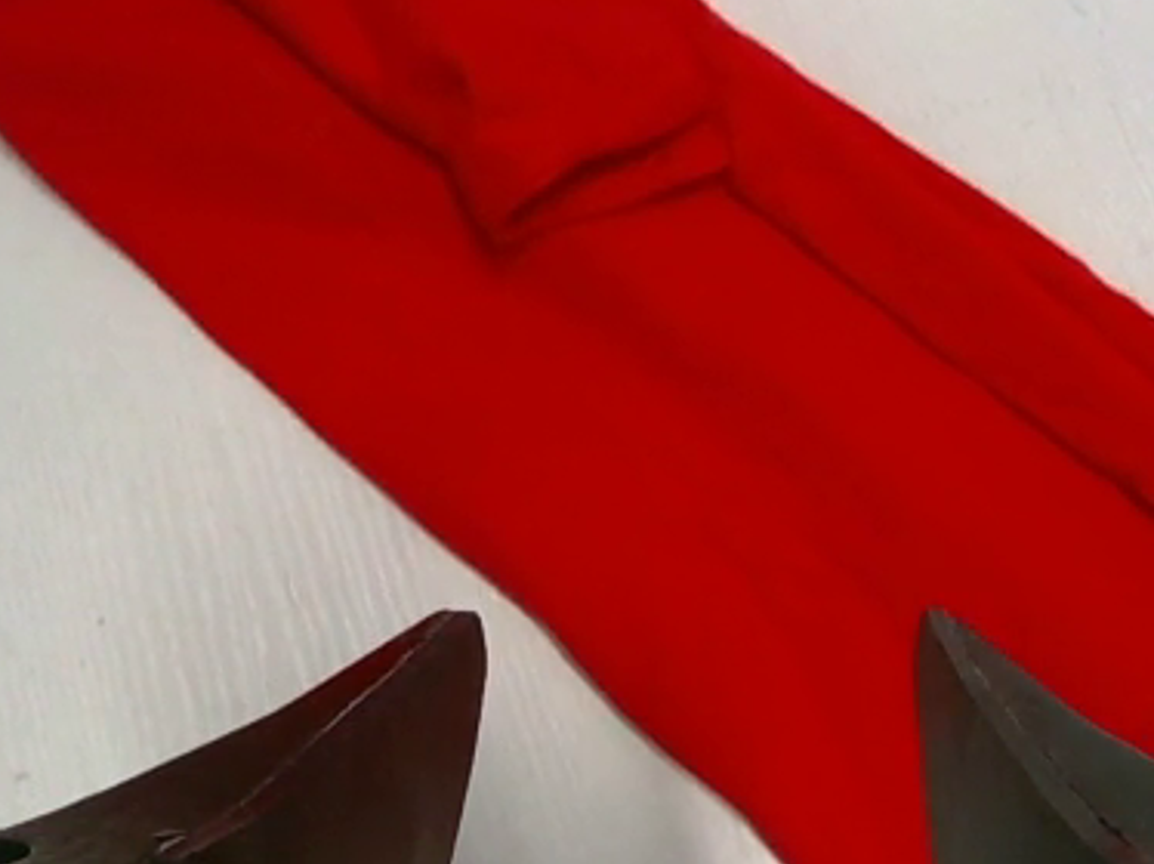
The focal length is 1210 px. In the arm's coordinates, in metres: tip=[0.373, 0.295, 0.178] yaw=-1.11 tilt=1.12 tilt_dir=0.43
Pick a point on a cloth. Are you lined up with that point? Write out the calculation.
Cloth: pixel (689, 353)
Going straight down, the gripper lands at: (679, 721)
Gap right in the image ~ 0.000 m
Gap up in the image ~ 0.088 m
Image right, in the arm's axes = (cos(yaw), sin(yaw)) = (cos(-1.11), sin(-1.11)) = (0.445, -0.896)
Image up, in the arm's axes = (-sin(yaw), cos(yaw)) = (0.896, 0.445)
Move = gap right * image right + gap up * image up = 0.000 * (0.445, -0.896) + 0.088 * (0.896, 0.445) = (0.079, 0.039) m
Target = tip + move = (0.373, 0.295) + (0.079, 0.039) = (0.452, 0.334) m
Distance to move = sqrt(0.079**2 + 0.039**2) = 0.088 m
Lined up (within 0.02 m)? 0.088 >= 0.02, so no
